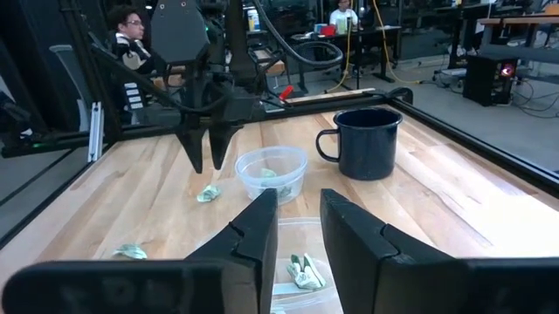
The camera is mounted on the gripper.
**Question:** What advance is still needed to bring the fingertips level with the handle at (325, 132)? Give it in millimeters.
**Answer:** Looks like 348mm.

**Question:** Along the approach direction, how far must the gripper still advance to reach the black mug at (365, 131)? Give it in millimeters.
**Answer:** Roughly 291mm.

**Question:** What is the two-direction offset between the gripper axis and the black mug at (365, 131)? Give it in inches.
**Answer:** Aligning the claw with the black mug at (365, 131) in gripper coordinates takes 4.4in to the right and 2.0in down.

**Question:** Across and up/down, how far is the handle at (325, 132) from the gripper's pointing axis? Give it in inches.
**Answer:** To line the gripper up with the handle at (325, 132) in its own frame, it should move 2.5in to the right and 2.7in down.

